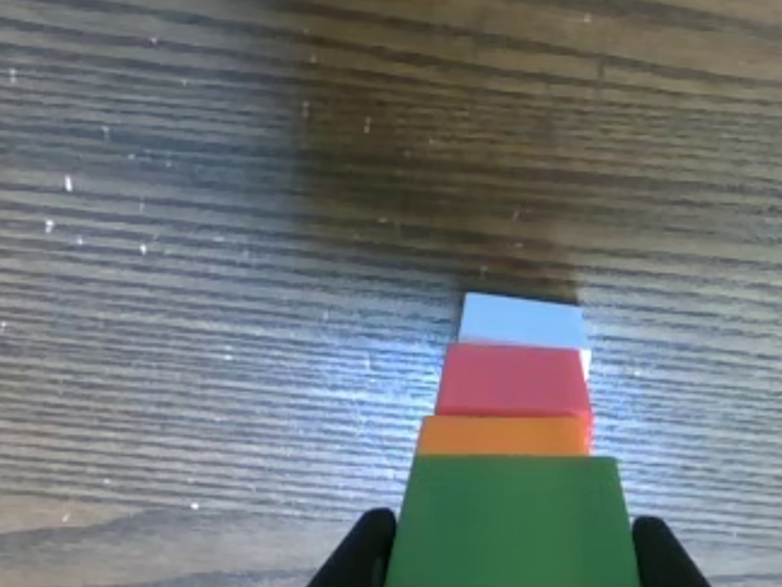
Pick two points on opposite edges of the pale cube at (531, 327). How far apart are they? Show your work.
Physical size ≈ 2.8 cm
Opposite edges: (464, 309), (589, 343)
Size in pixels = √((589 − 464)² + (343 − 309)²) = 130 px
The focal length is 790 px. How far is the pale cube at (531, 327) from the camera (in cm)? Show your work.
Depth = focal length × physical size / size in pixels = 790 × 2.8 / 130 = 17.0 cm
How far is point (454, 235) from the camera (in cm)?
17.3
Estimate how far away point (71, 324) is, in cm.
18.0
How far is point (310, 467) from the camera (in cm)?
19.2
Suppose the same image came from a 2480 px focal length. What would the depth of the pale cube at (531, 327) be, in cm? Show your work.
Depth = focal length × physical size / size in pixels = 2480 × 2.8 / 130 = 53.4 cm
